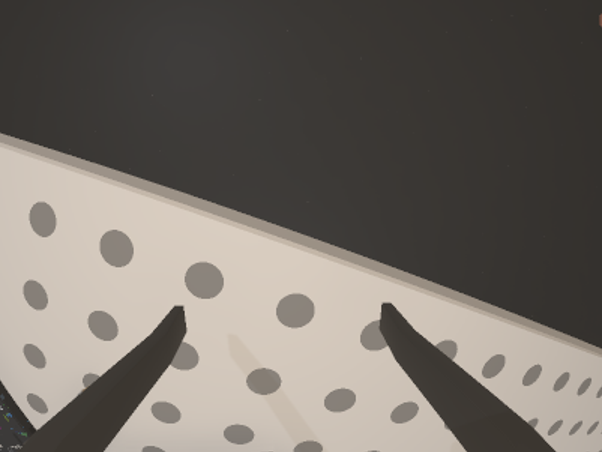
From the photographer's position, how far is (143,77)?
736 millimetres

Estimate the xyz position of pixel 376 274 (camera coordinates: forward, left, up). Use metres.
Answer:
(0.169, -0.038, -0.024)

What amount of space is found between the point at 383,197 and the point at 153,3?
0.780 meters

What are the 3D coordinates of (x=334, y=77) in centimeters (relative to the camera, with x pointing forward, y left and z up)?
(78.2, -8.5, 36.2)

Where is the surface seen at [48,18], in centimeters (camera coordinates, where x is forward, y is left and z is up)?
(65.6, 69.0, 60.8)

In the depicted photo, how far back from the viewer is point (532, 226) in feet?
3.019

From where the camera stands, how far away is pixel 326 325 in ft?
0.562

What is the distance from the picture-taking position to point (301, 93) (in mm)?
785

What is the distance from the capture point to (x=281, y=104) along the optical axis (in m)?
0.786

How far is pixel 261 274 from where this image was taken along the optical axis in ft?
0.532

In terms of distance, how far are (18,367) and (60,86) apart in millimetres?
855

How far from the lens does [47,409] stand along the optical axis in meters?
0.171

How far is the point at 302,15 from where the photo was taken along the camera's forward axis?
0.741 m

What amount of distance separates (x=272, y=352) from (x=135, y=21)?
2.920 feet

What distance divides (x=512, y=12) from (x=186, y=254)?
115.3 centimetres

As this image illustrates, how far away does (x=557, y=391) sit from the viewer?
0.684ft
